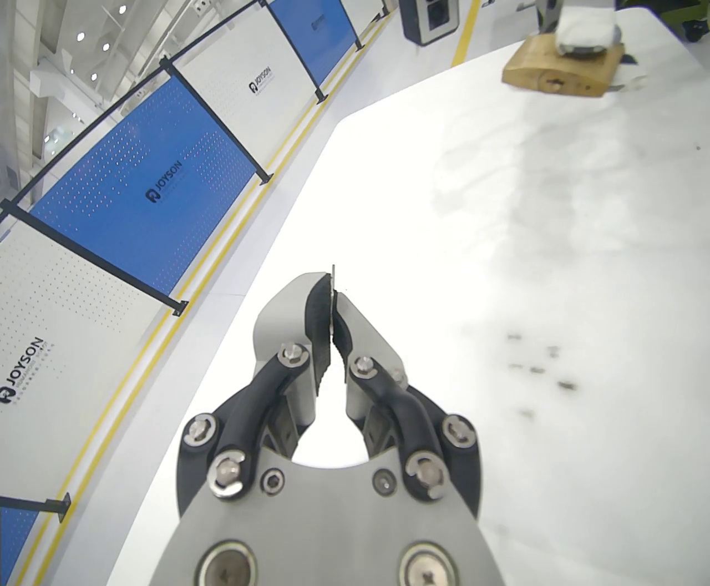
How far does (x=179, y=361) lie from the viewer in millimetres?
1574

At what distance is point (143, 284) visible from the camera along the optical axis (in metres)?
1.743

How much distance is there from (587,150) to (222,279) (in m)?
1.911

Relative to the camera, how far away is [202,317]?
170.8 centimetres

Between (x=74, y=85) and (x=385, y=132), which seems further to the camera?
(x=74, y=85)

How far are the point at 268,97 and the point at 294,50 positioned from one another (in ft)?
2.263

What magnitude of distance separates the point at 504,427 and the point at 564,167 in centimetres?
26.5

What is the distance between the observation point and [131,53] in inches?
96.45

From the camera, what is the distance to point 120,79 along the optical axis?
2351 millimetres

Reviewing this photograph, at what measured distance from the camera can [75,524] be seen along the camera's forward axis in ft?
4.166

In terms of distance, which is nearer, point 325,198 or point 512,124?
point 512,124

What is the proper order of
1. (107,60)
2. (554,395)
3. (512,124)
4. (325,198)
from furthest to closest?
1. (107,60)
2. (325,198)
3. (512,124)
4. (554,395)

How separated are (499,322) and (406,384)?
17.0cm

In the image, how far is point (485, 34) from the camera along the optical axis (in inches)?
72.87

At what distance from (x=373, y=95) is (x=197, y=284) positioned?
2.184 metres

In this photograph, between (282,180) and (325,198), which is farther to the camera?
(282,180)

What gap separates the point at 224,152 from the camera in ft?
6.958

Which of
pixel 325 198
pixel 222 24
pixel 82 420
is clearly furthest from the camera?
pixel 222 24

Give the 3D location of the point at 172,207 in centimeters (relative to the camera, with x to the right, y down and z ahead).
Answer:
(-116.9, -62.9, 185.8)

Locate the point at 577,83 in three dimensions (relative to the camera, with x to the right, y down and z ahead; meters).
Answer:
(0.104, -0.091, 0.102)

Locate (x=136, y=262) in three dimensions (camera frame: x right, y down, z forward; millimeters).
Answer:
(-1323, -219, 1708)

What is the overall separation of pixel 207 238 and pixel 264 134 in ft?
3.770

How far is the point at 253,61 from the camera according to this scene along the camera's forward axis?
2.234 meters
